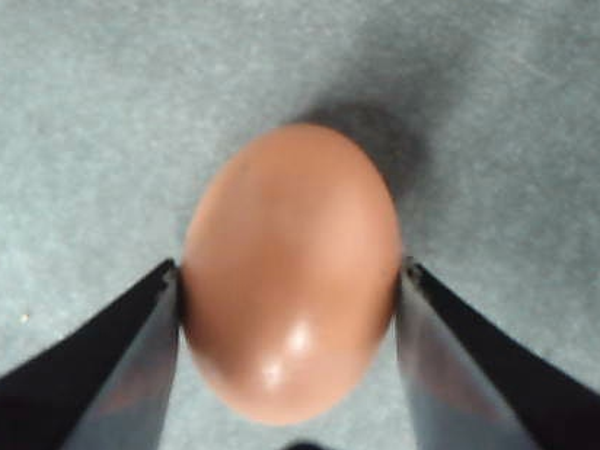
Does the brown egg surpass 0.8 inches in width? Reply YES or NO.
=> YES.
What's the physical length of the brown egg? No need to be exact. Reply in plain English.
=> My estimate is 2 inches.
Looking at this photo, what's the depth of the brown egg? No need to be exact. Reply in plain English.
=> About 4 inches.
